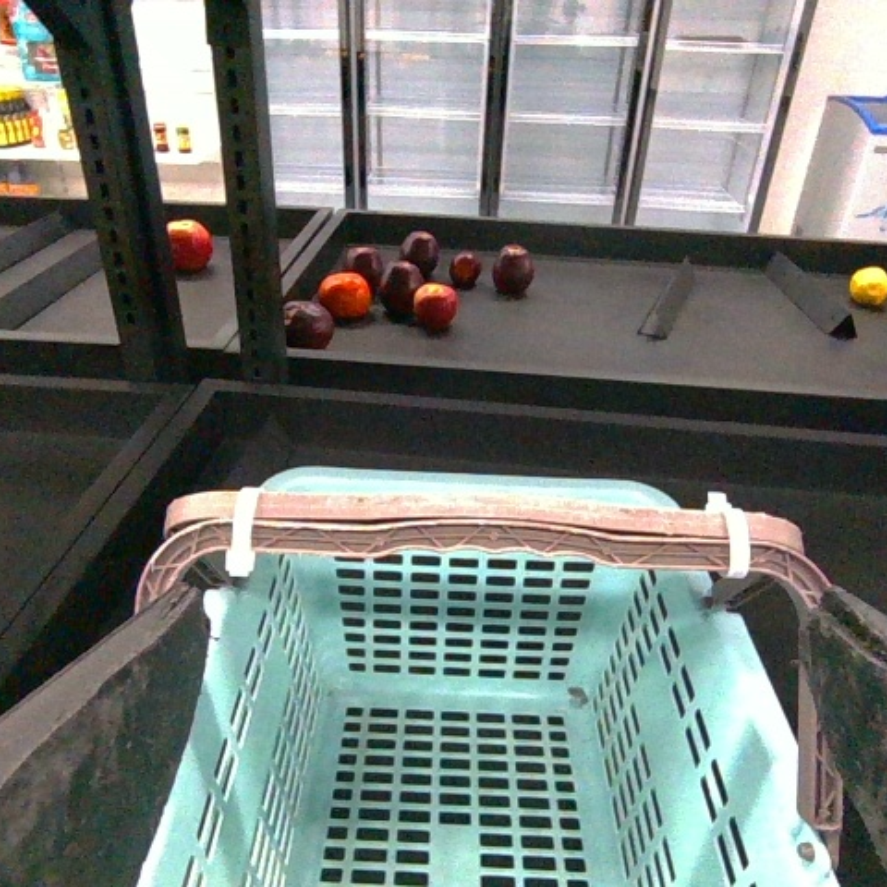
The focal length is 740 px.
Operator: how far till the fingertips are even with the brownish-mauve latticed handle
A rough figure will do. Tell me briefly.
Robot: 6 inches along the approach axis.
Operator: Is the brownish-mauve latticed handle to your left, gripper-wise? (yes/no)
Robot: yes
